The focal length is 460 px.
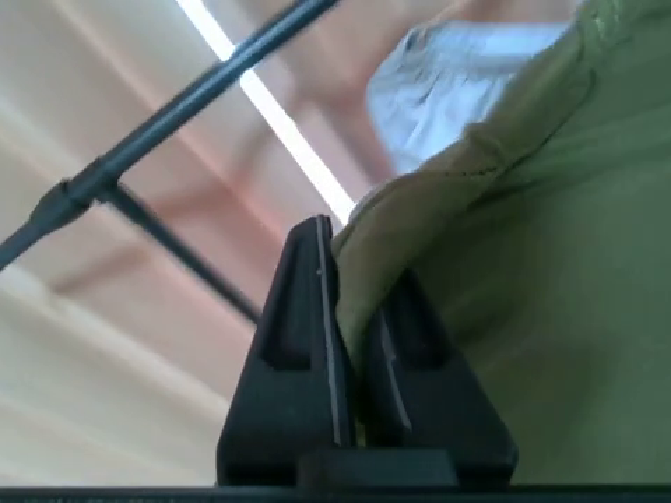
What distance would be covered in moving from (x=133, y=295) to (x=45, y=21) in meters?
0.38

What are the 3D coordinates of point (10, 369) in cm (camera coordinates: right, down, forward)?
(-52.6, 19.2, 70.0)

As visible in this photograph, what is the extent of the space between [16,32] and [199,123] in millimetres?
214

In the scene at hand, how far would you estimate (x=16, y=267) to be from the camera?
0.57 metres

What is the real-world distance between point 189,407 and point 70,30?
0.72 m

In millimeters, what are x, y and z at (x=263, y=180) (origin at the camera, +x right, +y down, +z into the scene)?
(-104, -100, 645)

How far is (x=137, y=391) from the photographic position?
2.788ft

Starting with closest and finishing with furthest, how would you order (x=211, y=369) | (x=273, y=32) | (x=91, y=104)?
1. (x=273, y=32)
2. (x=91, y=104)
3. (x=211, y=369)

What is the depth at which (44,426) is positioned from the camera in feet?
2.57

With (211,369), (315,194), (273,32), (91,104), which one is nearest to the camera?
(273,32)

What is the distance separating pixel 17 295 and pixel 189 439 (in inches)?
19.11

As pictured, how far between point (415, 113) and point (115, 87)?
362mm

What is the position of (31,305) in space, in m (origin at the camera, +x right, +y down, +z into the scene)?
(-0.471, 0.083, 0.673)

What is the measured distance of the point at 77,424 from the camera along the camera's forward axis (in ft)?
2.63

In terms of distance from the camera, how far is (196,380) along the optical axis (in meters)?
0.79

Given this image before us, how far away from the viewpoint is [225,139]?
0.59 meters

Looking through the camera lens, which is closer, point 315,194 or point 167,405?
point 315,194

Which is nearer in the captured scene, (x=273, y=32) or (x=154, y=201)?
(x=273, y=32)

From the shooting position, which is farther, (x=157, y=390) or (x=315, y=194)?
(x=157, y=390)

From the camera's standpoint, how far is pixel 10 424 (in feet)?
2.48

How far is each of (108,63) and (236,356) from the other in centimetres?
54.0

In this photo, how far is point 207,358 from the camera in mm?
799

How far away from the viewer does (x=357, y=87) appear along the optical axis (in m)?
0.60
